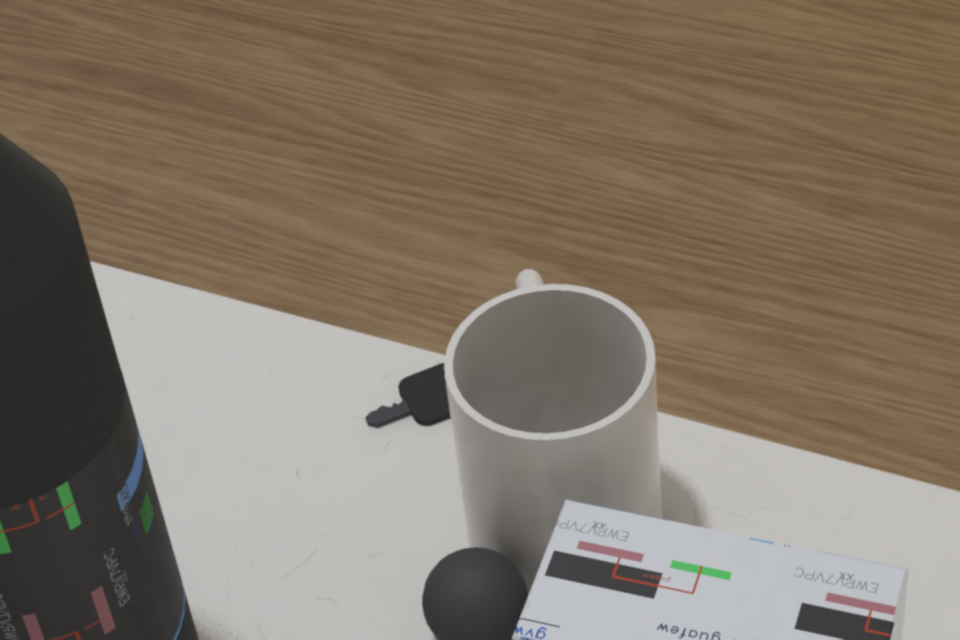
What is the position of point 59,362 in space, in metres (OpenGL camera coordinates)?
(-0.129, -0.013, -0.715)

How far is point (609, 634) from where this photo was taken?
2.551 feet

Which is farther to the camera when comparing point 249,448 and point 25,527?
point 249,448

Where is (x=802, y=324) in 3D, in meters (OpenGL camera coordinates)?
(0.298, -0.004, -2.148)

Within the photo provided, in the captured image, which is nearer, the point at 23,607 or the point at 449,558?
the point at 23,607

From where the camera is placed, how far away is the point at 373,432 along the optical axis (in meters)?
0.954

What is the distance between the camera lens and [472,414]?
828 millimetres

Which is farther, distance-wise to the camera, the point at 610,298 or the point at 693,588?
the point at 610,298

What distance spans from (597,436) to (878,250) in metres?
1.429

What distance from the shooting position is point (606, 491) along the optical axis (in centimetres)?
84.5

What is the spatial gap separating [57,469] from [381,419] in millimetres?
236

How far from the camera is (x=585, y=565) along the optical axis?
0.798 metres

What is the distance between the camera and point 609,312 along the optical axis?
0.864 metres

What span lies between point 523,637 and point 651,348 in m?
0.124

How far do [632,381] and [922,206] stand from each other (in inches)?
55.79

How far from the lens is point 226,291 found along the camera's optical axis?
224.0cm

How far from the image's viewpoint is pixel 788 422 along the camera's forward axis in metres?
2.068

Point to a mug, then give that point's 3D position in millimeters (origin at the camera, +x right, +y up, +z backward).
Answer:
(551, 386), at (28, -26, -906)

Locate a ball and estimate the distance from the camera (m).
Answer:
[474,596], 0.846 m
